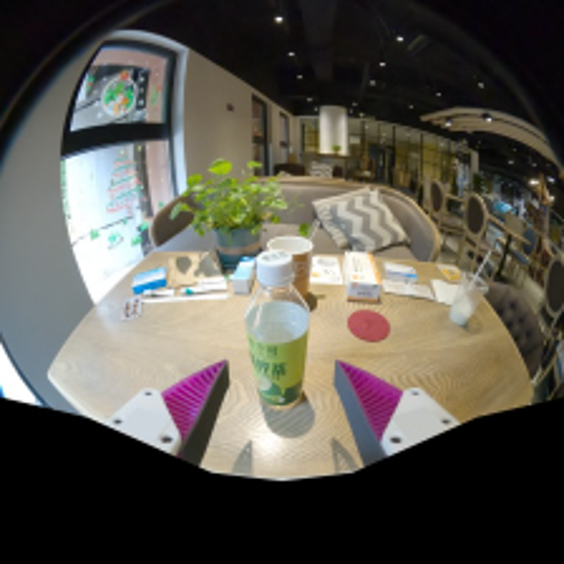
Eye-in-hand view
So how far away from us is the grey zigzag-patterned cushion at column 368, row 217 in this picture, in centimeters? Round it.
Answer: The depth is 122 cm.
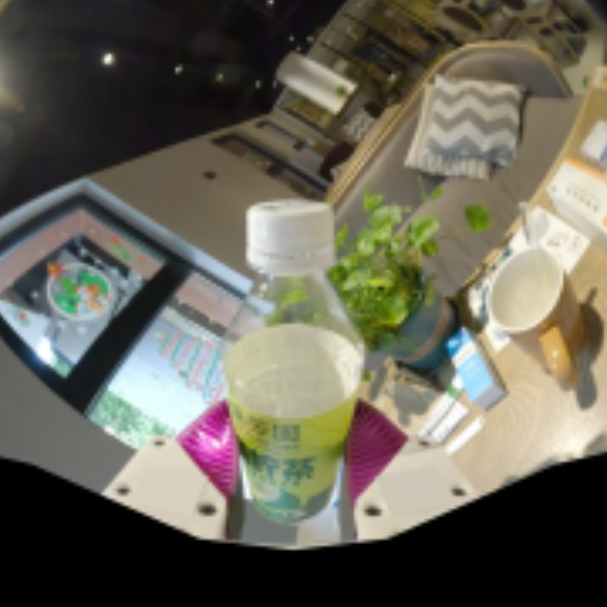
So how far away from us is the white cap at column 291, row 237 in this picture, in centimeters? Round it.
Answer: The depth is 8 cm.
